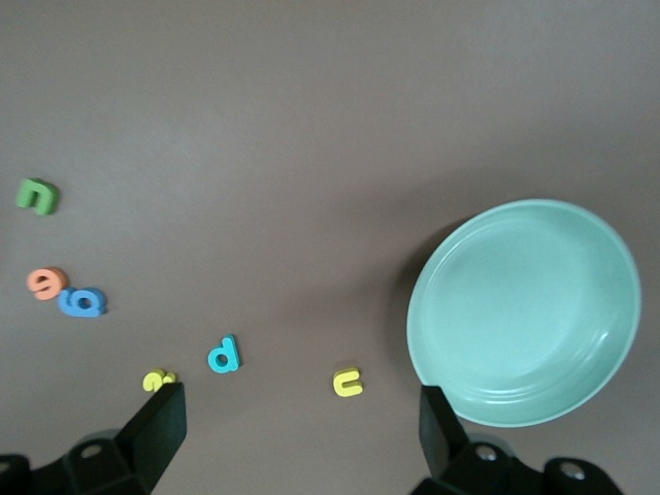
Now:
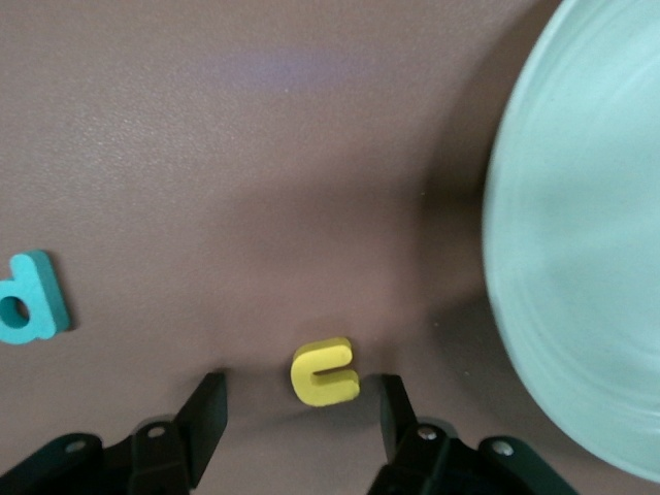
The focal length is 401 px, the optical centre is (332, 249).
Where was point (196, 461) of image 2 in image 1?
on the gripper
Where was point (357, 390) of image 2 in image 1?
[361, 389]
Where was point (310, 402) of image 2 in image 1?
[341, 395]
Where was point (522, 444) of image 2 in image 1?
on the gripper
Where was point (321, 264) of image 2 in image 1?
[345, 337]
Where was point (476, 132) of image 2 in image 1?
[407, 285]
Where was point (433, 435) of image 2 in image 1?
on the gripper
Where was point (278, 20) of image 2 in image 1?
[329, 246]
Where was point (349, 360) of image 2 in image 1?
[357, 377]
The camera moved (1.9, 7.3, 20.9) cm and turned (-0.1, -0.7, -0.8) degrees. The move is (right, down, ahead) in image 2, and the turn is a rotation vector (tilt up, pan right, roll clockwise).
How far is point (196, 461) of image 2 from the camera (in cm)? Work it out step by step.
Same point in image 1: it moves with the camera, so can't triangulate
Estimated depth ≈ 12.2 cm
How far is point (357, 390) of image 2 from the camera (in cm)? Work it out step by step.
Same point in image 1: (361, 389)
Lens distortion: small
Without the rotation = (361, 389) rotated by (0.1, 0.7, 0.8) degrees = (364, 389)
Shift in x = 364 − 357 = 7 px, too small to triangulate
Estimated depth ≈ 15.1 cm
